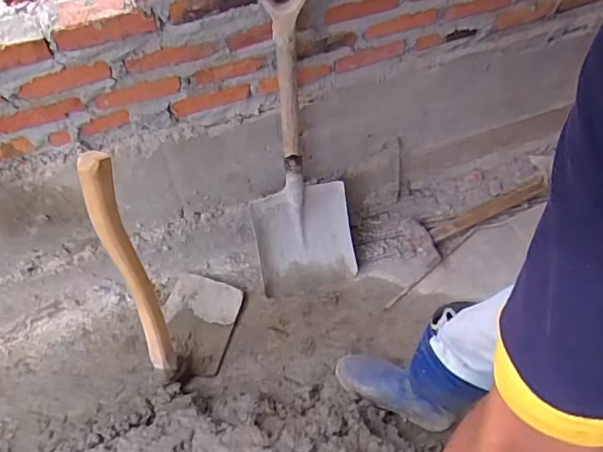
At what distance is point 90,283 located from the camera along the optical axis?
1320 mm

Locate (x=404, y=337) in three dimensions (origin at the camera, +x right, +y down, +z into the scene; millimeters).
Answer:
(249, 269, 1287)

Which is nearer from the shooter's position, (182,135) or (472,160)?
(182,135)

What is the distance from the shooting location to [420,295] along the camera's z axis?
1332mm

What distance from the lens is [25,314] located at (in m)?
1.313

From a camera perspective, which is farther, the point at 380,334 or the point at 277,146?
the point at 380,334

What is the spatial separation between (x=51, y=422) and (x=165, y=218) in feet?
1.725

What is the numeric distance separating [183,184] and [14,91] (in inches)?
15.56

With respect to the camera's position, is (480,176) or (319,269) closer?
(319,269)

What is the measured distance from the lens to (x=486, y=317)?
724 millimetres

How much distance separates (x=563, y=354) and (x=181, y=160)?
98.1cm

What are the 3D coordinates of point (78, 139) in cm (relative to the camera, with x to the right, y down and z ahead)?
(-43.9, -17.1, 101.2)

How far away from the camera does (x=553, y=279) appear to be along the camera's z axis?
24.4 cm

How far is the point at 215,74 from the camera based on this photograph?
3.252 ft

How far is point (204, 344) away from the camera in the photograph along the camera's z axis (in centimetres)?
127.9

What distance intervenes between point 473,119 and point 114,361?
3.586ft

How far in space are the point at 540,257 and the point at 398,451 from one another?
36.09 inches

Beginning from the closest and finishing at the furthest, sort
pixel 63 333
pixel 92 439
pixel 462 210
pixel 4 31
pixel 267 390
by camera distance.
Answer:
1. pixel 4 31
2. pixel 92 439
3. pixel 267 390
4. pixel 63 333
5. pixel 462 210

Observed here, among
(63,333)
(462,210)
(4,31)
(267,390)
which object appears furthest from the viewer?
(462,210)

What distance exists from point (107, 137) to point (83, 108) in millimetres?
82

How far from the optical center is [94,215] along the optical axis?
700mm

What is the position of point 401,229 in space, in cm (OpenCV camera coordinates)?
(27.4, 0.8, 143.1)

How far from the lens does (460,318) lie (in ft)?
2.513
